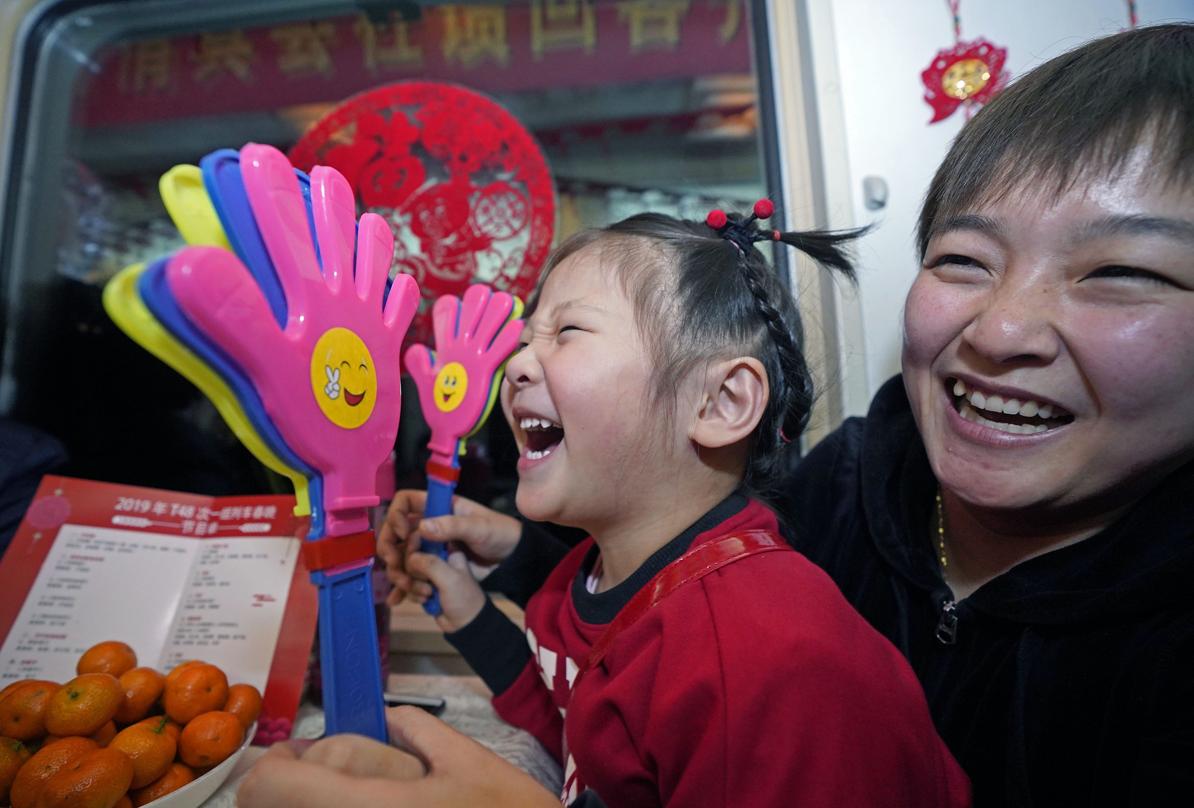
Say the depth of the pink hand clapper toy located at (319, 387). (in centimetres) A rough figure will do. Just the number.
30
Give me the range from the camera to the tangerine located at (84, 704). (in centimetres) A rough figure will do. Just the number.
37
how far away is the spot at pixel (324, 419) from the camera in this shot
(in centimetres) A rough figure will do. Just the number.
30
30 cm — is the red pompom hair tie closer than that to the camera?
No.
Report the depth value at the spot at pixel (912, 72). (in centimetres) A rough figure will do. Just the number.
59
